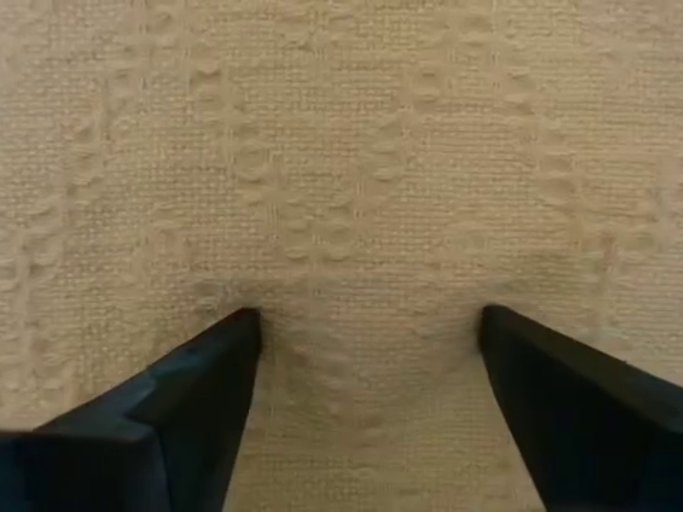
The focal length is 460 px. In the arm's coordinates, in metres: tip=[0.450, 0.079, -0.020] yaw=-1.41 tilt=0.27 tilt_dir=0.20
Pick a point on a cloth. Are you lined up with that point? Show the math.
Cloth: pixel (369, 330)
Where the gripper would land: (372, 336)
Error right in the image ≈ -0.001 m
Error up in the image ≈ 0.003 m
Image right, in the arm's axes = (cos(yaw), sin(yaw)) = (cos(-1.41), sin(-1.41)) = (0.160, -0.987)
Image up, in the arm's axes = (-sin(yaw), cos(yaw)) = (0.987, 0.160)
Move = error right * image right + error up * image up = -0.001 * (0.160, -0.987) + 0.003 * (0.987, 0.160) = (0.003, 0.001) m
Target = tip + move = (0.450, 0.079) + (0.003, 0.001) = (0.453, 0.080) m
Length of the move = sqrt(0.003^2 + 0.001^2) = 0.003 m
Lined up (within 0.02 m)? 0.003 < 0.02, so yes
